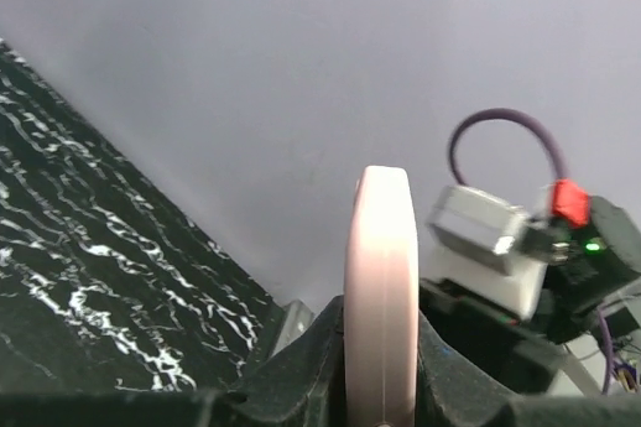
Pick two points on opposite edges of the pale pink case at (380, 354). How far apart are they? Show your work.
Real size ~ 1.3 cm
Endpoints: (344, 354), (416, 354)
Size in the image = 416 - 344 = 72 px
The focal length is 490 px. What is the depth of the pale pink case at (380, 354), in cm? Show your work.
Depth = focal length * real size / size in the image = 490 * 1.3 / 72 = 8.8 cm
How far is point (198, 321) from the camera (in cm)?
63.5
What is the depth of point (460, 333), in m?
0.260
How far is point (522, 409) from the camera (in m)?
0.034
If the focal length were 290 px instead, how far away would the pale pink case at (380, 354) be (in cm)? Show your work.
Depth = focal length * real size / size in the image = 290 * 1.3 / 72 = 5.2 cm
